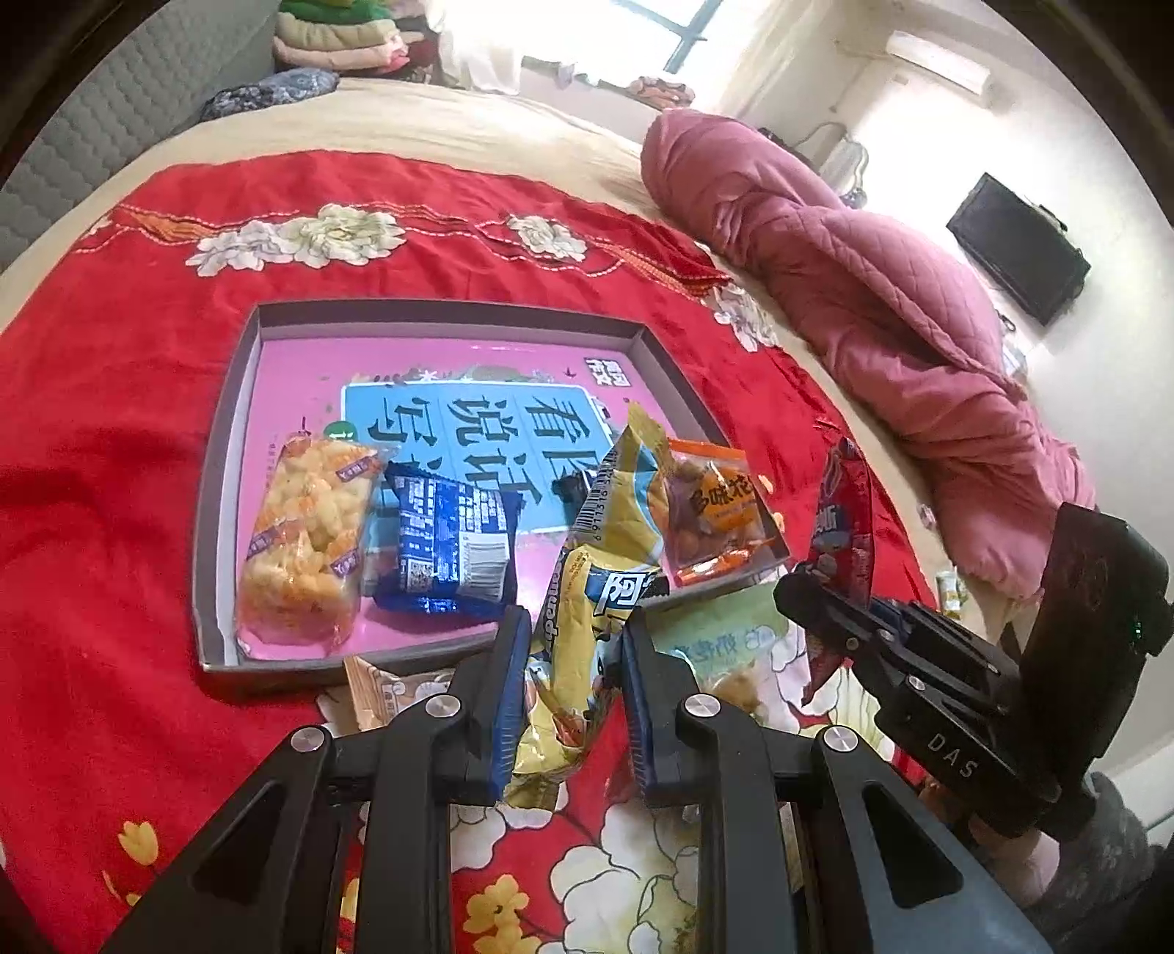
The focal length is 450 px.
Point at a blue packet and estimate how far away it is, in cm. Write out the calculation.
Location: (458, 528)
Opposite edges: (399, 538), (513, 549)
Size in the image = √((513 − 399)² + (549 − 538)²) = 115 px
Physical size ≈ 4.9 cm
Distance = focal length × physical size ÷ size in the image = 450 × 4.9 ÷ 115 = 19.2 cm
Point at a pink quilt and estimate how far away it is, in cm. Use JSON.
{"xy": [894, 316], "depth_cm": 54.9}
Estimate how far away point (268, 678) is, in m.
0.125
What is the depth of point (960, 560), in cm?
44.9
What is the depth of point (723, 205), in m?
0.623
